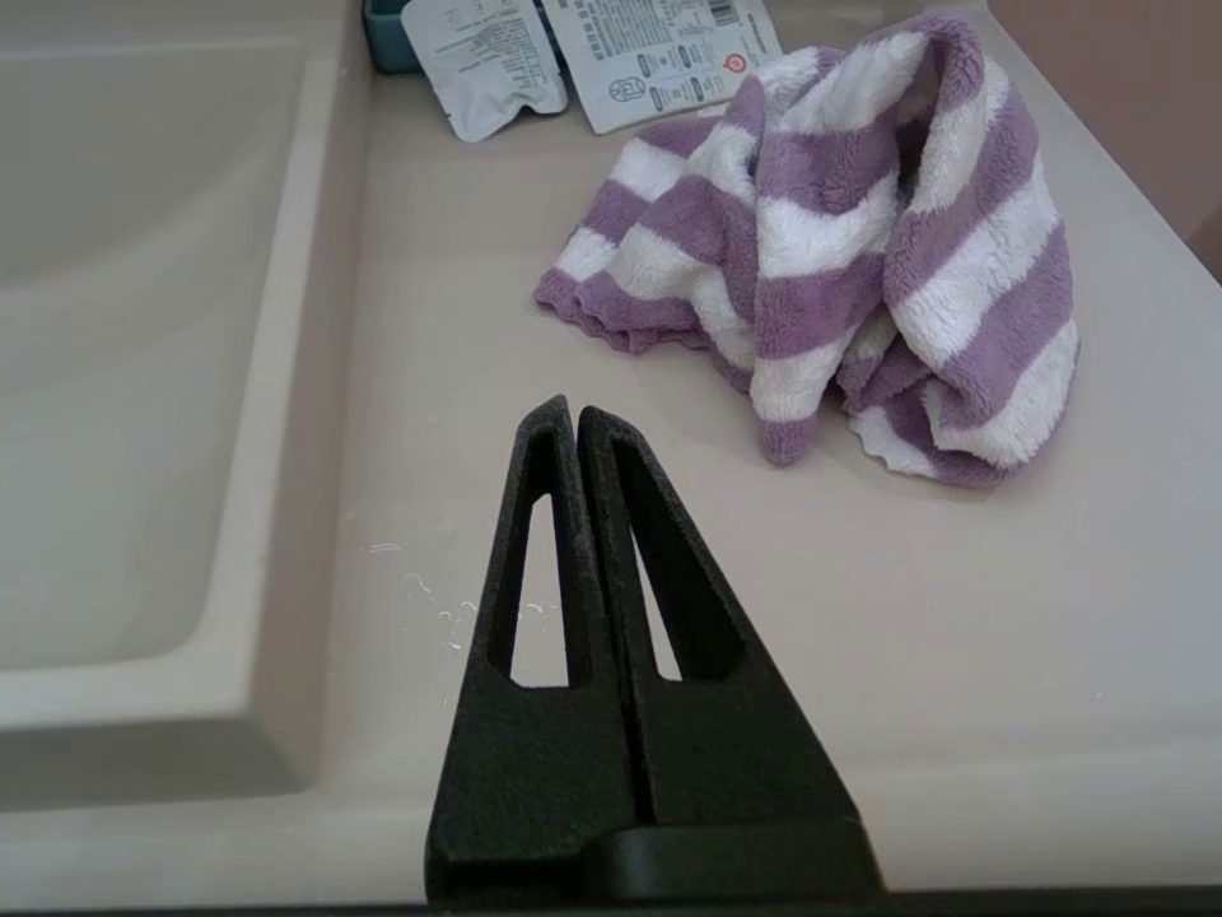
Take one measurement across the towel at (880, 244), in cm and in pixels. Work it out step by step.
Actual size ≈ 17.2 cm
Opposite edges: (695, 119), (1075, 376)
Size in the image = sqrt((1075 - 695)^2 + (376 - 119)^2) = 459 px
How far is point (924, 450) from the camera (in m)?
0.30
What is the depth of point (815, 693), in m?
0.25
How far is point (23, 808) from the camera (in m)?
0.24
